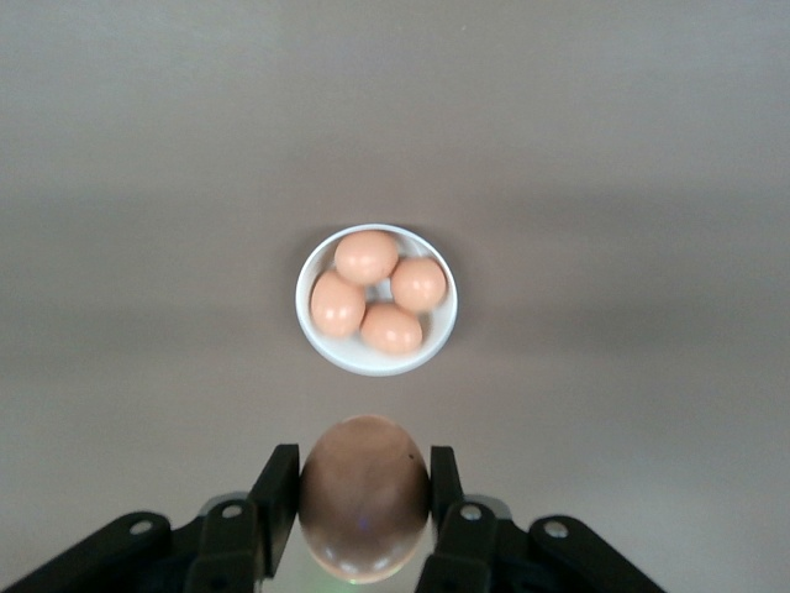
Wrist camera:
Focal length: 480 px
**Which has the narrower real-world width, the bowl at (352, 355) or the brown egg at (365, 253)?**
The brown egg

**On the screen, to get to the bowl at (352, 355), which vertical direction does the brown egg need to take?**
Down

